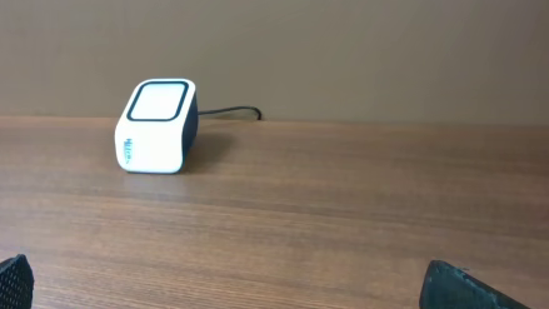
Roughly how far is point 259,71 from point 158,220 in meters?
0.29

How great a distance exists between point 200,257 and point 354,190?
0.628ft

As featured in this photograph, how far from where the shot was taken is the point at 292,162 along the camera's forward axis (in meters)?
0.53

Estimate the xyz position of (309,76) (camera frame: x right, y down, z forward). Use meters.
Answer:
(0.051, -0.116, 0.612)

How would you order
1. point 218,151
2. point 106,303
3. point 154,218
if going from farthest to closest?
point 218,151, point 154,218, point 106,303

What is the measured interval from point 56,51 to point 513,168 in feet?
2.23

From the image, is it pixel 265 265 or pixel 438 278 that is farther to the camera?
pixel 265 265

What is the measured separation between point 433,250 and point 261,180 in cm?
19.6

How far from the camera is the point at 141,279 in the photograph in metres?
0.35

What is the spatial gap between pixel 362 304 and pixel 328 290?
0.091ft

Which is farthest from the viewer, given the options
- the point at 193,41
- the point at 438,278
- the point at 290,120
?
the point at 290,120

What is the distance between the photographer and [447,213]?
43.7 centimetres

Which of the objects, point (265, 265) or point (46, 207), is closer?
point (265, 265)

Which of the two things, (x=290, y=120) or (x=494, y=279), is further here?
(x=290, y=120)

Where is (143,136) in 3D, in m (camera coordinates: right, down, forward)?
(-0.163, -0.022, 0.489)

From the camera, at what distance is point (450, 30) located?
0.56 meters

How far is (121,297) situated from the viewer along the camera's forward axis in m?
0.33

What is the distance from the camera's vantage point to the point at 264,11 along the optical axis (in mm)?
570

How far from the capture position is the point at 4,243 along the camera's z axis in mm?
393

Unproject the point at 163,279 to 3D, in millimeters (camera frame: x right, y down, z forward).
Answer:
(-97, 109, 351)

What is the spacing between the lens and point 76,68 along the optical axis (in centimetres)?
64.5

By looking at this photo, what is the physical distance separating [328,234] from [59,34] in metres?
0.53

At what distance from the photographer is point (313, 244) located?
39.3 centimetres
